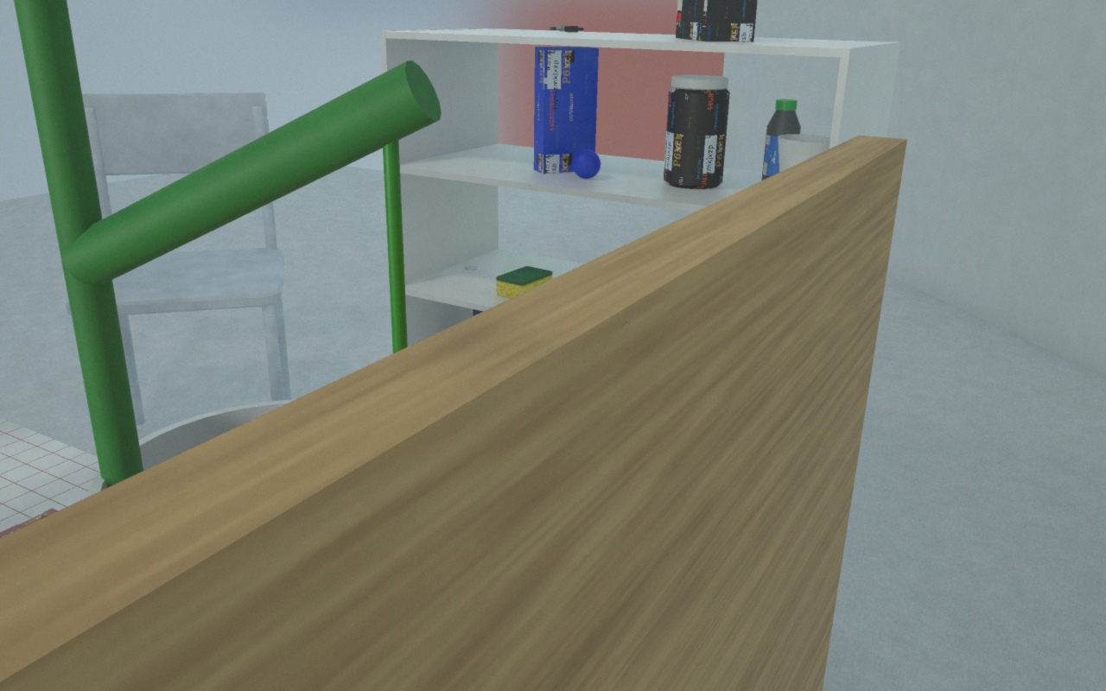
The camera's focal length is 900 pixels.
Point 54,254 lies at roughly three hundred ninety-five centimetres from the camera.
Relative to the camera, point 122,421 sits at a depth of twenty-four centimetres.
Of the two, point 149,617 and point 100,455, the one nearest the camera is point 149,617.
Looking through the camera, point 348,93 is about nineteen centimetres away.
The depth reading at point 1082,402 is two hundred sixty-three centimetres.
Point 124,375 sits twenty-three centimetres from the camera.
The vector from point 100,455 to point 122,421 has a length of one centimetre.
